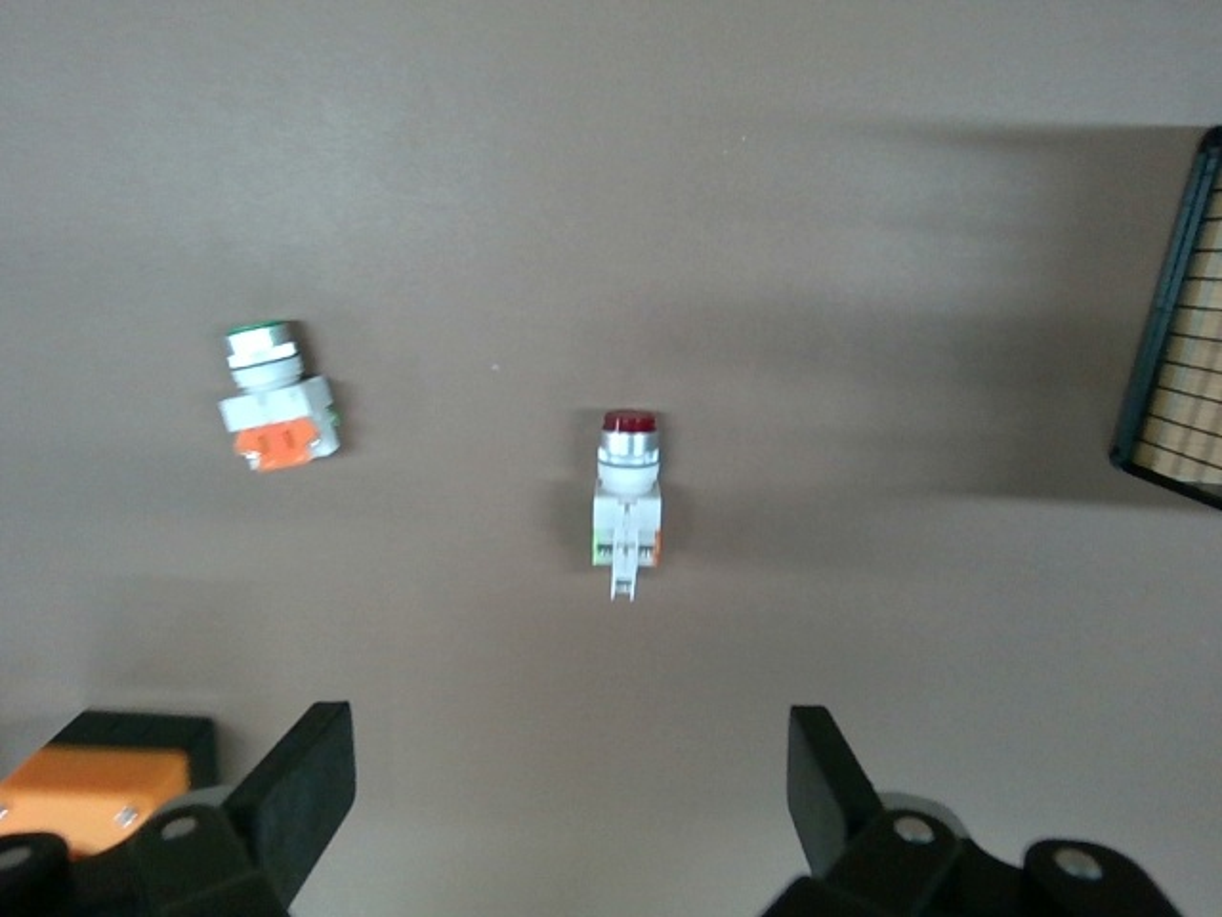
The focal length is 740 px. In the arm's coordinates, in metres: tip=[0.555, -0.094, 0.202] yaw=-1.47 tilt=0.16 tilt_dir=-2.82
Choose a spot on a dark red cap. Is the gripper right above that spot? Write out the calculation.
Dark red cap: at (621, 421)
Where the gripper would land: (579, 490)
Offset right in the image ≈ 0.020 m
Offset up in the image ≈ 0.039 m
Image right, in the arm's axes = (cos(yaw), sin(yaw)) = (cos(-1.47), sin(-1.47)) = (0.101, -0.995)
Image up, in the arm's axes = (-sin(yaw), cos(yaw)) = (0.995, 0.101)
Move = offset right × image right + offset up × image up = 0.020 × (0.101, -0.995) + 0.039 × (0.995, 0.101) = (0.041, -0.016) m
Goal = tip + move = (0.555, -0.094) + (0.041, -0.016) = (0.596, -0.110) m
Distance to move = √(0.041² + (-0.016)²) = 0.044 m
Lined up (within 0.02 m)? 0.044 ≥ 0.02, so no
